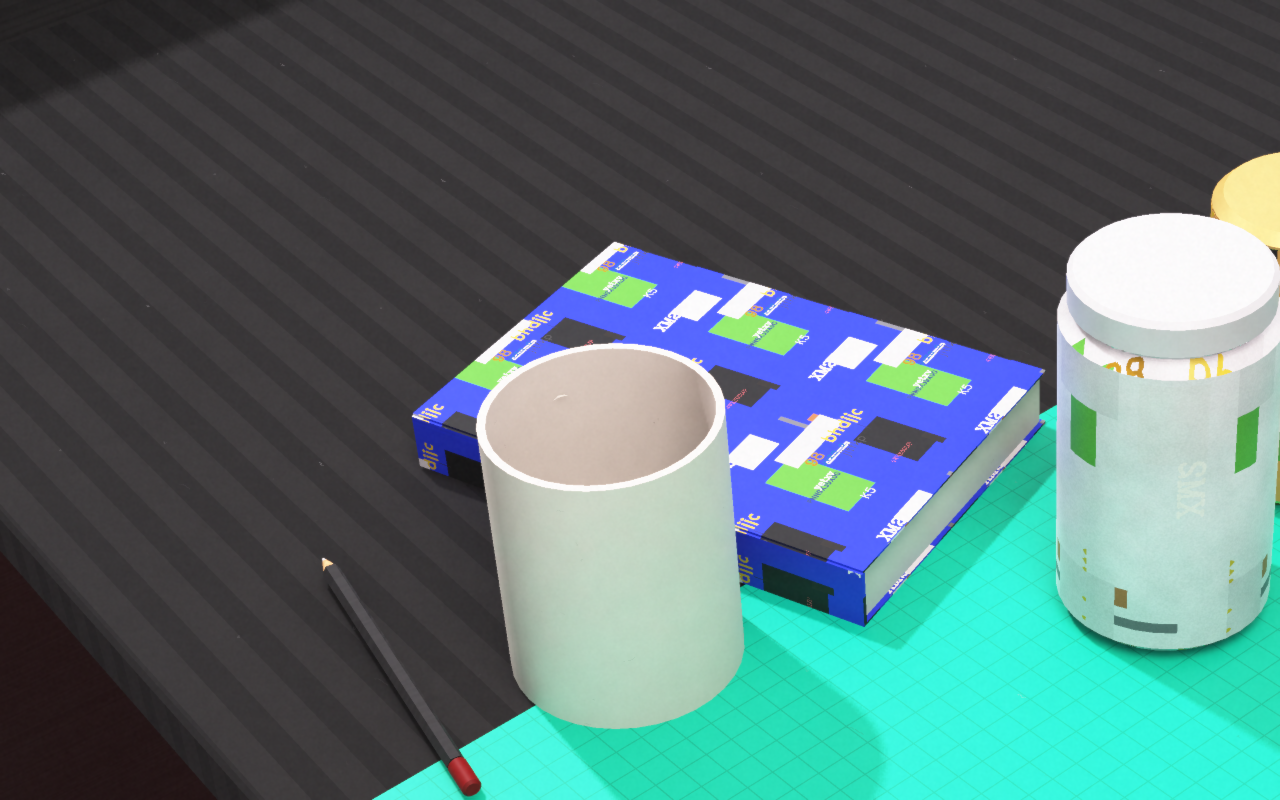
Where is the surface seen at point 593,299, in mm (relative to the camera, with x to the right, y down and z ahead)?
(-20, -42, 1144)

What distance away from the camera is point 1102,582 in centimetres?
96.1

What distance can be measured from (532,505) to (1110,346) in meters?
0.20

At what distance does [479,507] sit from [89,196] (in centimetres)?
33.2

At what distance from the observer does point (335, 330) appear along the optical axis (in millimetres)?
1191

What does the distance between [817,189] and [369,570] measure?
1.044 ft

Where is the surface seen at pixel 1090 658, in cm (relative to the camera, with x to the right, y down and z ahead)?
(16.1, 9.3, 97.4)

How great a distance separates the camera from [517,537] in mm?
931

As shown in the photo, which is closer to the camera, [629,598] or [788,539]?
[629,598]

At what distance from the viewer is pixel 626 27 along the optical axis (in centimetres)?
139.7

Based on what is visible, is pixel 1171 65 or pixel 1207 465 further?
pixel 1171 65

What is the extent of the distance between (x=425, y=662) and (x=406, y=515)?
0.297 ft

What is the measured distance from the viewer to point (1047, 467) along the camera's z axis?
106.6 centimetres

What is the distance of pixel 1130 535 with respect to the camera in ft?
3.09

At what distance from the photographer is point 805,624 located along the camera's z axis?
1.00 metres

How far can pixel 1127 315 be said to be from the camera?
896mm

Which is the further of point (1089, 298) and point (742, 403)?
point (742, 403)

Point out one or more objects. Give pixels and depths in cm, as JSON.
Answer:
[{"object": "pencil", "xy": [402, 681], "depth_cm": 98.5}, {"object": "mug", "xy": [616, 555], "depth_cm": 91.9}]
